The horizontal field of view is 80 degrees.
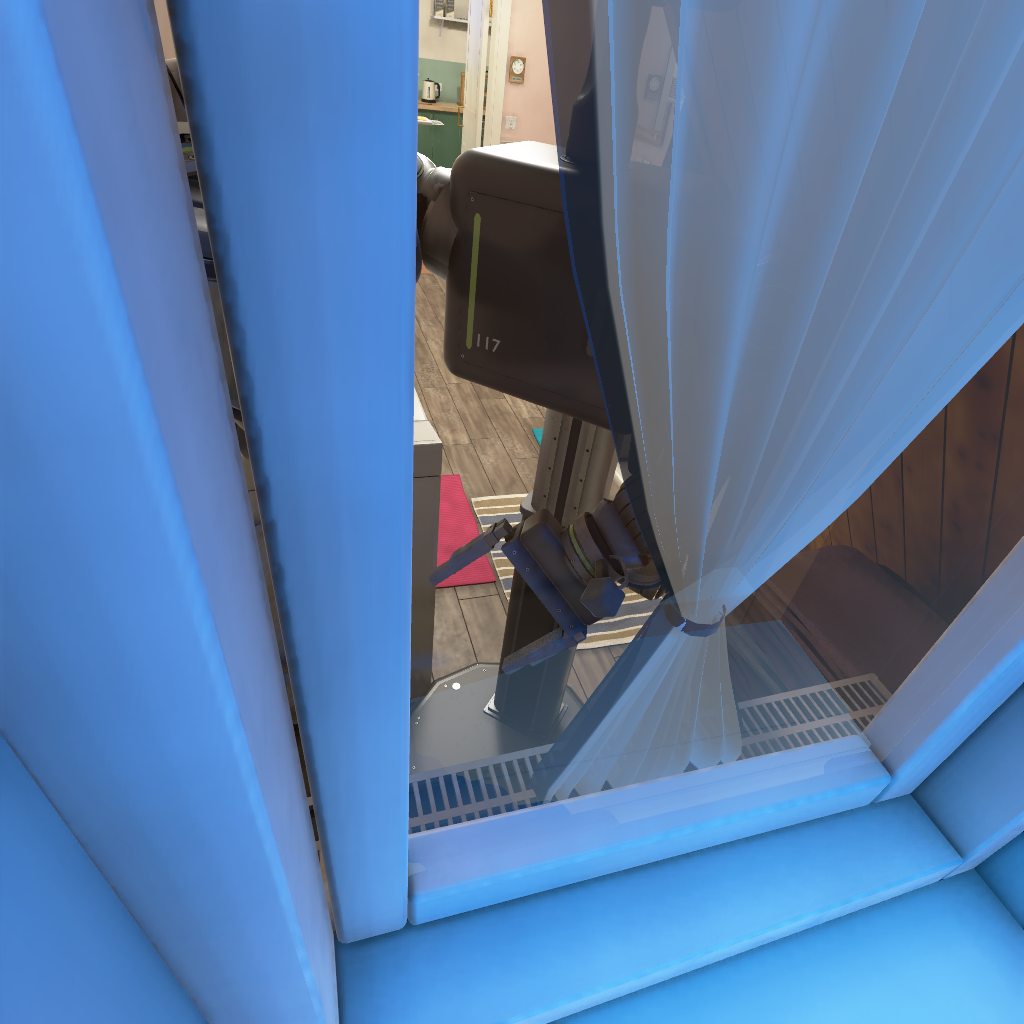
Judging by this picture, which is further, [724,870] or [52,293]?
[724,870]

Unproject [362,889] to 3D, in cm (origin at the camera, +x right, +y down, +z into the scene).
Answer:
(-7.5, 19.1, 30.7)

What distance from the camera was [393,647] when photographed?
0.199 metres

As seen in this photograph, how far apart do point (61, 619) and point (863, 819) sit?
0.527 m

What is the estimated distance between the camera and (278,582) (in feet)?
0.558

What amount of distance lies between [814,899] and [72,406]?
19.36 inches

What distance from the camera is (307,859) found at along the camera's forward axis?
229 millimetres

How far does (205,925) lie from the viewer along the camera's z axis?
0.158 meters

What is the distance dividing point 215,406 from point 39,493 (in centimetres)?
4.9

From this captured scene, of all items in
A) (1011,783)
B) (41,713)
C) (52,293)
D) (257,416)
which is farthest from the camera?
(1011,783)

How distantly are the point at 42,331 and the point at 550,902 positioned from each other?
1.373 feet

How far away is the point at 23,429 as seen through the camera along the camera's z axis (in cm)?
7.0

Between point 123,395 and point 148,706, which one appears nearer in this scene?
point 123,395

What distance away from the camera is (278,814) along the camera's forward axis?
0.156 metres

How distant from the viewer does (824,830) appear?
17.20 inches

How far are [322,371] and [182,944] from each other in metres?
0.155

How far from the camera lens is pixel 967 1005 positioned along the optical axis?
0.391m

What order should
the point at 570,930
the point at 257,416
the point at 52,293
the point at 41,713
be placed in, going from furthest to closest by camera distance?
the point at 570,930 > the point at 257,416 > the point at 41,713 > the point at 52,293

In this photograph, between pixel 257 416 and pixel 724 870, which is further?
pixel 724 870

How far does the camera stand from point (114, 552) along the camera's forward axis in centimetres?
8.3

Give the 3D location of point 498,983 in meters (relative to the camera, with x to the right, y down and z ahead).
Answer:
(-0.008, 0.268, 0.345)

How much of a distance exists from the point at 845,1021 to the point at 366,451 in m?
0.469

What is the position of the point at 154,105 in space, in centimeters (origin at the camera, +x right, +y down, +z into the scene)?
(-5.4, -6.1, 9.1)
